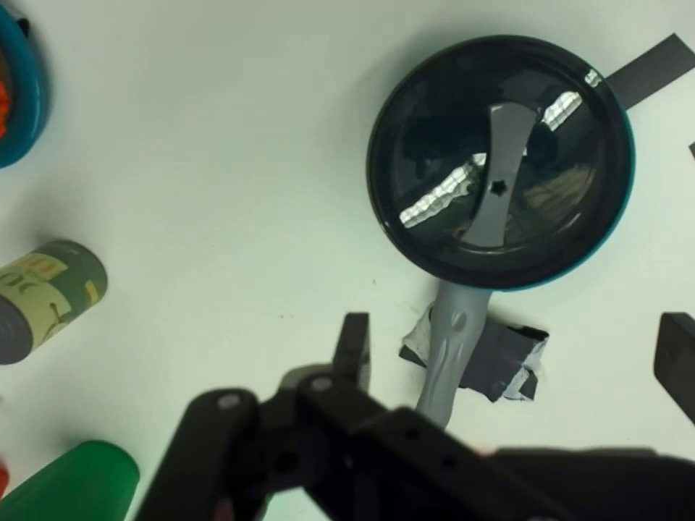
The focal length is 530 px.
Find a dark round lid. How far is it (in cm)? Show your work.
Position in the image: (499, 162)
Edges: (368, 162), (632, 162)
Span in pixels = 632 - 368 = 264 px
Actual span ≈ 11.3 cm
Distance = focal length * actual span / span in pixels = 530 * 11.3 / 264 = 22.7 cm
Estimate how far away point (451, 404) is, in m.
0.299
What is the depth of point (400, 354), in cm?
30.8
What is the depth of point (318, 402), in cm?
10.9
